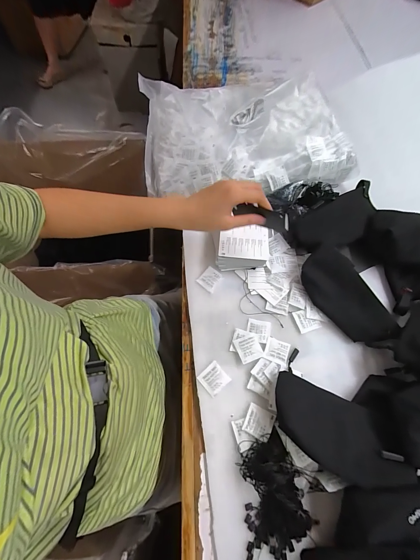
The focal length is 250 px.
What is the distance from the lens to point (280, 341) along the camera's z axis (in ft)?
1.423

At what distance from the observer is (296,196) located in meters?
0.514

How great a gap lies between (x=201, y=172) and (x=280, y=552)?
60.6 centimetres

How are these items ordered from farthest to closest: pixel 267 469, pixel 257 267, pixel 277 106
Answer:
pixel 277 106
pixel 257 267
pixel 267 469

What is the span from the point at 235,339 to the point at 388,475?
0.833ft

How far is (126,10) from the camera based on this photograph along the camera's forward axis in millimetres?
1594

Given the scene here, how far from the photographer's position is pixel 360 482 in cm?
30.9

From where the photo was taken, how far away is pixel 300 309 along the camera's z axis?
17.94 inches

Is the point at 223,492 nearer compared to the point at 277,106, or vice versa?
the point at 223,492

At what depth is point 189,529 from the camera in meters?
0.334

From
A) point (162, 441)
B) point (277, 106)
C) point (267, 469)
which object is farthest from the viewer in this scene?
point (277, 106)

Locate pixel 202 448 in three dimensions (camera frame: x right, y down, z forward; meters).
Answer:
(-0.011, 0.247, 0.371)

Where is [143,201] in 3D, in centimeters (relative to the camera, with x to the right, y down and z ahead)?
(-9.8, -11.5, 37.2)

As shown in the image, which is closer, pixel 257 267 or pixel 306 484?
pixel 306 484

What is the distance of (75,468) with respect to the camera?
275 millimetres

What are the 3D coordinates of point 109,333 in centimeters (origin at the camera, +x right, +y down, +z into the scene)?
(-15.1, 8.1, 38.3)

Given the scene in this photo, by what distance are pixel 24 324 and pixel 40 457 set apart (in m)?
0.134

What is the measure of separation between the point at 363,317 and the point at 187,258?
13.04 inches

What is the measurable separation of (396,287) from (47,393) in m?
0.589

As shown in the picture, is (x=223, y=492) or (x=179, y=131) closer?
(x=223, y=492)

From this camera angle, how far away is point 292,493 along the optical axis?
0.334 m

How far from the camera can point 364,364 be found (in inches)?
17.00

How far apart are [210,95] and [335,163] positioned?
342mm
